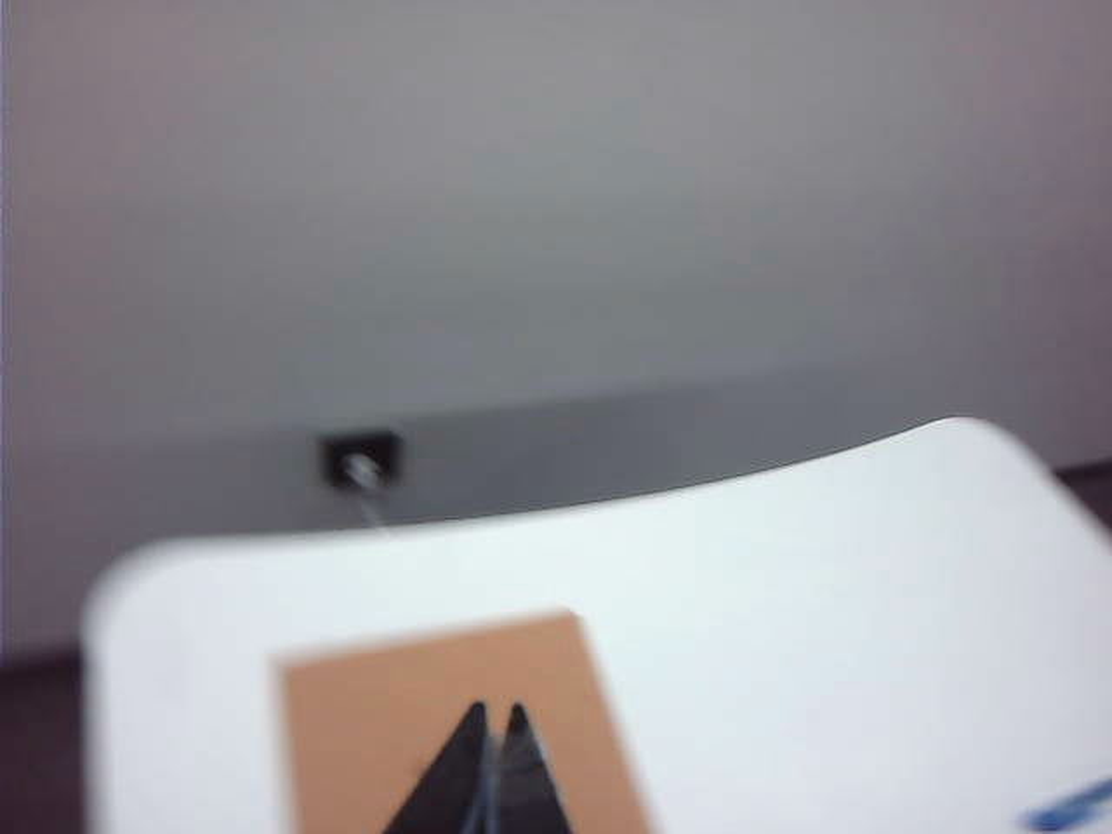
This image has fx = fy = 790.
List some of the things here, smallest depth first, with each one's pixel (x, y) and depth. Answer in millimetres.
- brown cardboard square: [365, 727]; 429 mm
- black power outlet: [383, 447]; 970 mm

